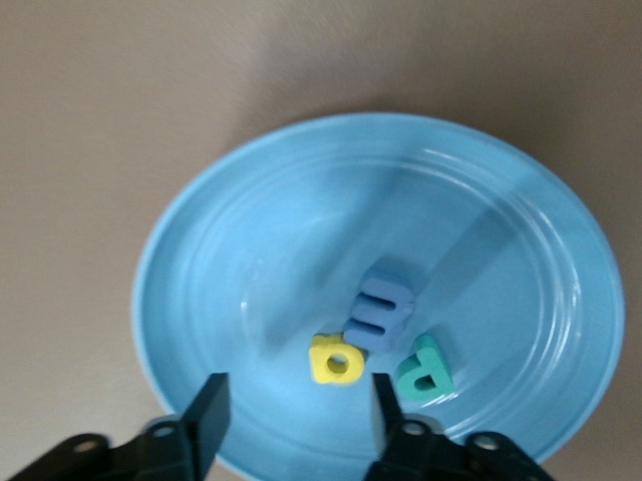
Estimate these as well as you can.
Q1. How far past the fingertips, in the pointing direction, is the blue plate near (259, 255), in centimeters?
A1. 1.0 cm in the pointing direction.

Q2. How much should the hand move in the plane normal to the approach direction to point right at the blue plate, in centimeters?
A2. Needs 1.8 cm to the left and 5.7 cm up to point at the blue plate.

